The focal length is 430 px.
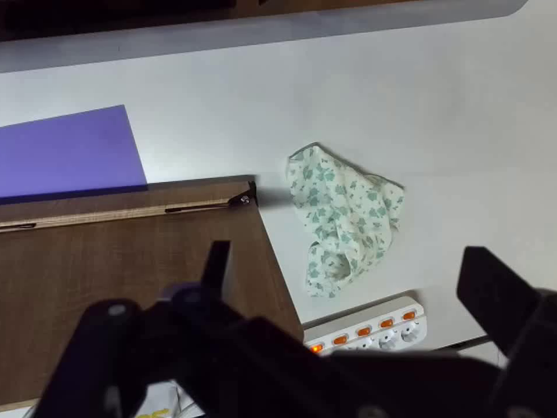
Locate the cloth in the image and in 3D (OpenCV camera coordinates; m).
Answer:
(344, 217), at (0.094, 0.012, 0.613)

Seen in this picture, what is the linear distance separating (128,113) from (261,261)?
10.11 inches

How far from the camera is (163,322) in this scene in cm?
11.1

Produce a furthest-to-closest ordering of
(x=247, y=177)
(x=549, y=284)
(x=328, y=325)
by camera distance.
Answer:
(x=549, y=284) > (x=328, y=325) > (x=247, y=177)

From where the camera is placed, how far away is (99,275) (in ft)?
1.528

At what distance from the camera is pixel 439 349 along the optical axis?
0.807 metres

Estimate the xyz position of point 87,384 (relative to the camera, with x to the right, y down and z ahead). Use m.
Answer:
(-0.037, 0.034, 0.082)

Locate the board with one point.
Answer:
(69,302)

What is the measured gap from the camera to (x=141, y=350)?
0.109 m

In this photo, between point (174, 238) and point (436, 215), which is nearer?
point (174, 238)

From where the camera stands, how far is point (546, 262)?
2.698ft

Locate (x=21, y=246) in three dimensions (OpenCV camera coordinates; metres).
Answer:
(-0.300, 0.044, 0.489)

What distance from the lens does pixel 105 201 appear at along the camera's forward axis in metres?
0.541

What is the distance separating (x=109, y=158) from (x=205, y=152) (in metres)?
0.126

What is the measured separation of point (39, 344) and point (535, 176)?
0.783 meters

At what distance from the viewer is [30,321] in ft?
1.363

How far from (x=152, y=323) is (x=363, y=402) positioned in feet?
0.202

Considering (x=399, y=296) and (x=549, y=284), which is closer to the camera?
(x=399, y=296)

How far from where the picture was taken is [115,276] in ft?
1.528
